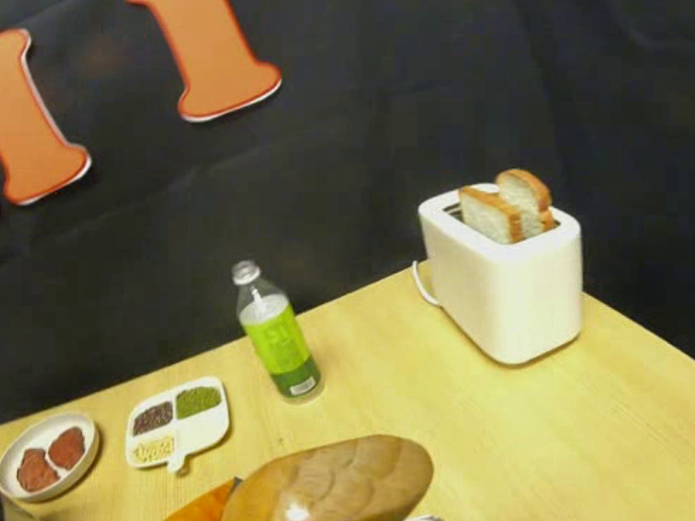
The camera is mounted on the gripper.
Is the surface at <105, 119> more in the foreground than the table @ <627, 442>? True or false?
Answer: False.
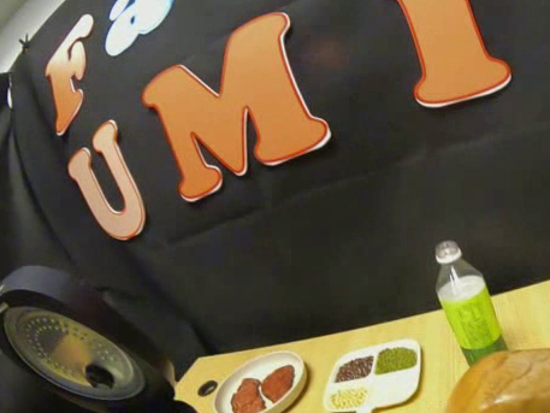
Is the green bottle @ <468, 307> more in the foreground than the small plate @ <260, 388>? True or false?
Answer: True.
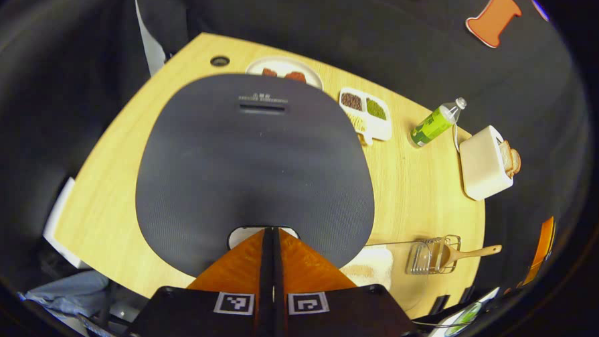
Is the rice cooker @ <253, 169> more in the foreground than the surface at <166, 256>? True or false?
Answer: False.
